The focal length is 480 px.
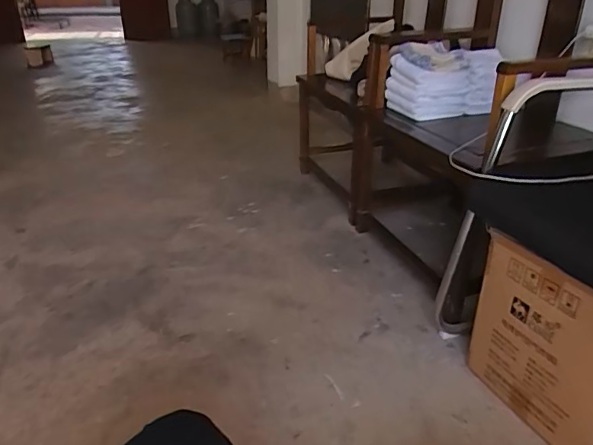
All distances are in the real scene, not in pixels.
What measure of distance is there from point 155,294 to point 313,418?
1.947 ft

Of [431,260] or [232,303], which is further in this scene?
[431,260]

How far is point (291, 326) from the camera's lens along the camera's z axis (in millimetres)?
1254

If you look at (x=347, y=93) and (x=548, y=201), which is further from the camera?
(x=347, y=93)

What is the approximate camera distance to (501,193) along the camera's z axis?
105.1 centimetres

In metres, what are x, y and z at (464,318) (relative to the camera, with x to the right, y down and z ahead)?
(0.440, 0.250, 1.245)

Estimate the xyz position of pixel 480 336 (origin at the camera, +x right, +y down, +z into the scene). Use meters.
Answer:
(0.413, 0.256, 1.068)

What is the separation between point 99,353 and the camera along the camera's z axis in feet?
3.71

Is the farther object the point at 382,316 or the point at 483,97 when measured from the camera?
the point at 483,97

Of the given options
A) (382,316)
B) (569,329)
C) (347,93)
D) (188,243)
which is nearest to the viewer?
(569,329)

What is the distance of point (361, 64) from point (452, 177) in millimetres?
617

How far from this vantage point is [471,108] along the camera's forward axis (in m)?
1.47

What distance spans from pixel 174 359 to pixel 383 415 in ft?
1.63

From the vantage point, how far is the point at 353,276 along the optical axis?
58.56 inches

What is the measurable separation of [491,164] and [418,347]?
0.49 m

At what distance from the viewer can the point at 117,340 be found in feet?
3.88

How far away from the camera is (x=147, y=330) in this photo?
1.22 metres

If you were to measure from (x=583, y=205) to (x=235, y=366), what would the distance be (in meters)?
0.85

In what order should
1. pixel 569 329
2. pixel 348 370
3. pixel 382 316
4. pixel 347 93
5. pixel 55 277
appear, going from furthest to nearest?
pixel 347 93 → pixel 55 277 → pixel 382 316 → pixel 348 370 → pixel 569 329

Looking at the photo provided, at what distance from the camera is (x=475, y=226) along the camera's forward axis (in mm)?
1124

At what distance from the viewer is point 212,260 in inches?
60.62

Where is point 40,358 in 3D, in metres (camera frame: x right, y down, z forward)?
(-0.603, 0.320, 1.118)

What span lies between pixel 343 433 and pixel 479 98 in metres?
1.06
